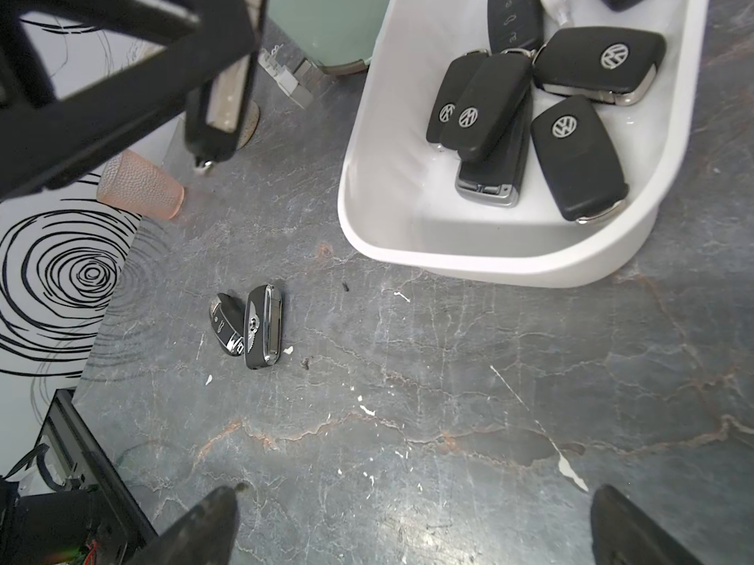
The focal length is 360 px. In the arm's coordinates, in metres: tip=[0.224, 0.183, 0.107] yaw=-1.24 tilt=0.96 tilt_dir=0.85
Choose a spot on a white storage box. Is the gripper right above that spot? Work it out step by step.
White storage box: pixel (409, 222)
Where the gripper would land: (538, 460)
Offset right in the image: about -0.067 m
Offset up in the image: about 0.133 m
Image right, in the arm's axes = (cos(yaw), sin(yaw)) = (cos(-1.24), sin(-1.24)) = (0.325, -0.946)
Image up, in the arm's axes = (-sin(yaw), cos(yaw)) = (0.946, 0.325)
Move = offset right * image right + offset up * image up = -0.067 * (0.325, -0.946) + 0.133 * (0.946, 0.325) = (0.104, 0.107) m
Goal = tip + move = (0.224, 0.183) + (0.104, 0.107) = (0.328, 0.290) m
Length of the move = sqrt(0.104^2 + 0.107^2) = 0.149 m
Lined up (within 0.02 m)? 0.149 >= 0.02, so no
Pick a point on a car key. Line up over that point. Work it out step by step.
Car key: pixel (578, 159)
Where the gripper would land: (538, 460)
Offset right in the image: about 0.038 m
Offset up in the image: about 0.135 m
Image right, in the arm's axes = (cos(yaw), sin(yaw)) = (cos(-1.24), sin(-1.24)) = (0.325, -0.946)
Image up, in the arm's axes = (-sin(yaw), cos(yaw)) = (0.946, 0.325)
Move = offset right * image right + offset up * image up = 0.038 * (0.325, -0.946) + 0.135 * (0.946, 0.325) = (0.140, 0.008) m
Goal = tip + move = (0.224, 0.183) + (0.140, 0.008) = (0.364, 0.191) m
Length of the move = sqrt(0.140^2 + 0.008^2) = 0.140 m
Lined up already (within 0.02 m)? 0.140 >= 0.02, so no
